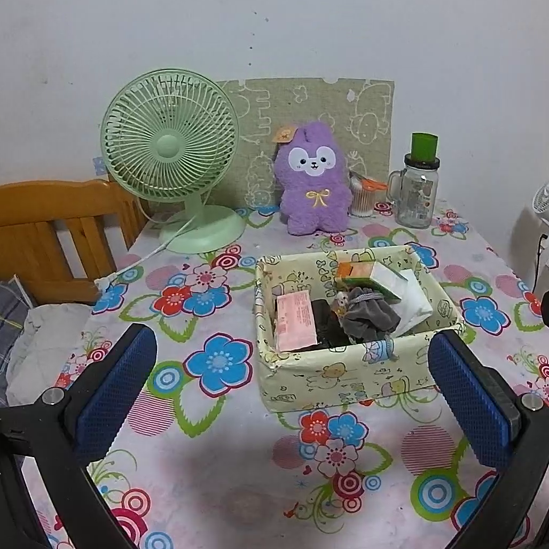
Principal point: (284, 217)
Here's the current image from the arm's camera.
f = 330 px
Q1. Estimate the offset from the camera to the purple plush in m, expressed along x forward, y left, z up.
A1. (0.606, -0.047, 0.097)

